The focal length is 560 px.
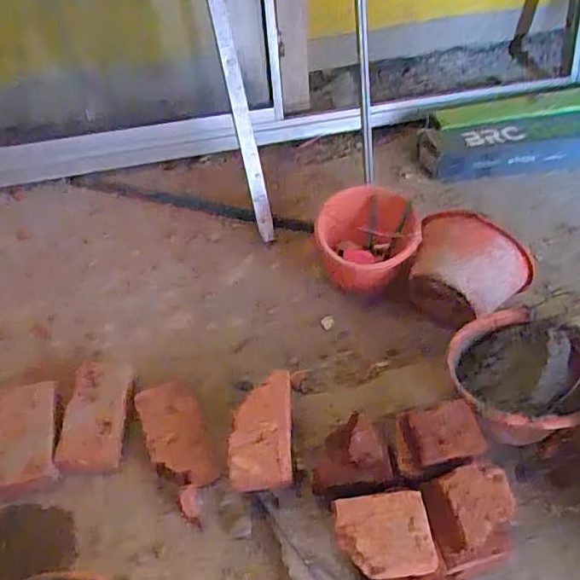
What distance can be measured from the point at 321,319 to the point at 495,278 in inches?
14.03

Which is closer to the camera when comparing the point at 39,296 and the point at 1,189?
the point at 39,296

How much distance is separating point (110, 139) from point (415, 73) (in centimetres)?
112.7

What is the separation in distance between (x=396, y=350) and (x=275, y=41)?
91.1cm

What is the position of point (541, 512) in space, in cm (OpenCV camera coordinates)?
(41.8, 37.0, 92.4)

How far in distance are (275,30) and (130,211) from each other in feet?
2.042

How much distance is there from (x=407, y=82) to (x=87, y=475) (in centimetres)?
167.1

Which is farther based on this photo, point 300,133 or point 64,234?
point 300,133

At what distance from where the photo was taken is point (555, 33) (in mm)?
2041

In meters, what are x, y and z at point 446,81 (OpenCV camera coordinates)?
(0.572, -0.762, 2.031)

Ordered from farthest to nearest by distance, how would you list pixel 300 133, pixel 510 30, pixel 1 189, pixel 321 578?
pixel 510 30 → pixel 300 133 → pixel 1 189 → pixel 321 578

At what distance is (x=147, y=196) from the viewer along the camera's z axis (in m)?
1.444

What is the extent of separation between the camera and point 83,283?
4.145ft

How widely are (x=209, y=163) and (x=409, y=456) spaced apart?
972mm

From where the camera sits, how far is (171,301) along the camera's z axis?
4.004 ft

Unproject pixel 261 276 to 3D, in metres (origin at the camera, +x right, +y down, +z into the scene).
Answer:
(-0.066, -0.030, 1.278)

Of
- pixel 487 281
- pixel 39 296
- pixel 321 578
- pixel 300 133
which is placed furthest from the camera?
pixel 300 133

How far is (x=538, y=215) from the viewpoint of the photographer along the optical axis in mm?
1438

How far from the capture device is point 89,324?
1.167m

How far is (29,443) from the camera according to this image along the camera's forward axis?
96.9 centimetres

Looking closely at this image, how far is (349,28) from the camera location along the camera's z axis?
2.132 metres

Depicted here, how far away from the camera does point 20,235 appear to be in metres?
1.365
